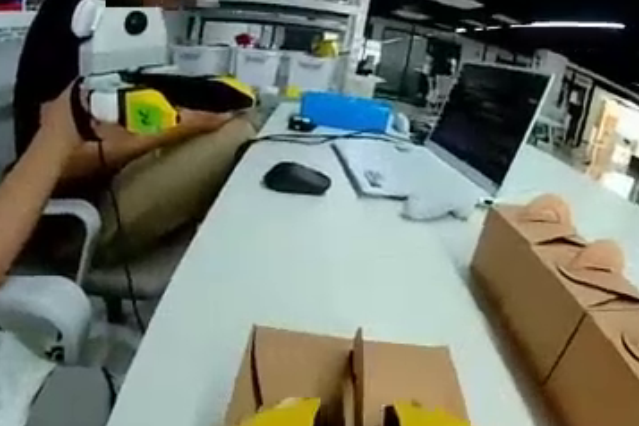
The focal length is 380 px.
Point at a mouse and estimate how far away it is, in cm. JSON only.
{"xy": [296, 179], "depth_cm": 54.1}
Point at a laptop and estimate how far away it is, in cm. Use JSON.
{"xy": [478, 136], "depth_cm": 71.2}
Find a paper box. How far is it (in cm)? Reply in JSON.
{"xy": [629, 378], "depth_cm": 16.9}
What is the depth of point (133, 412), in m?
0.182
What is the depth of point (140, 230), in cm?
67.9
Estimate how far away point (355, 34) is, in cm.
181.3
